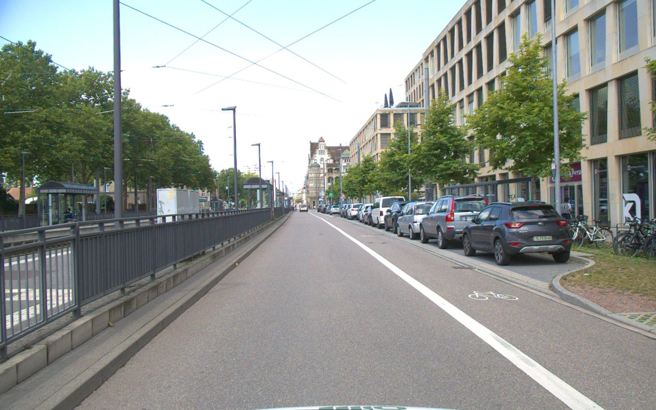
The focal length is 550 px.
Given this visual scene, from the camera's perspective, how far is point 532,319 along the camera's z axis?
7.07 m

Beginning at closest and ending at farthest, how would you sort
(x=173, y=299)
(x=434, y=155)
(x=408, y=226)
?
(x=173, y=299)
(x=408, y=226)
(x=434, y=155)

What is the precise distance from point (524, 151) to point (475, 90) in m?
28.8

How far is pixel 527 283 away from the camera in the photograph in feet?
35.1

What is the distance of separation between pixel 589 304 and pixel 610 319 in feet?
3.82

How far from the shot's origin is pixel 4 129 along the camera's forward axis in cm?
4865

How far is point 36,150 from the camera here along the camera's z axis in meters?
48.5

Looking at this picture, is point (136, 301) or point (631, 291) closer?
point (136, 301)

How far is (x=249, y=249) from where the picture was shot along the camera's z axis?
17.0 metres

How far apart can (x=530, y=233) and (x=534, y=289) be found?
376 cm

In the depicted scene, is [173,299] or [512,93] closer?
[173,299]

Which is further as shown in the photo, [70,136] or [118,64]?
[70,136]

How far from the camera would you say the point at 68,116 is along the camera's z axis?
54532 millimetres

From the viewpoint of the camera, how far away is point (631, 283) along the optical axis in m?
9.73

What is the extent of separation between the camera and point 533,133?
21652 millimetres

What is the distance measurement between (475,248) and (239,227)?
320 inches

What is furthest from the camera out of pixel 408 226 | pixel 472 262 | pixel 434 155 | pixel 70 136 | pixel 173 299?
pixel 70 136

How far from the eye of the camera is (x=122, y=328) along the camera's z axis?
5.78m

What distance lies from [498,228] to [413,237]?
10757 millimetres

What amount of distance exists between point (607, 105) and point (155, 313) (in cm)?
2795

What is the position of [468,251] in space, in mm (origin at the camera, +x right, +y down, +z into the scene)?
(4011, 1407, 16395)

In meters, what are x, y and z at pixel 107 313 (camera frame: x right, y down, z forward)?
(-2.50, 1.18, 6.11)

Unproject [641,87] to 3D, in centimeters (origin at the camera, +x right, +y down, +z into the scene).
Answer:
(1438, -507, 2573)
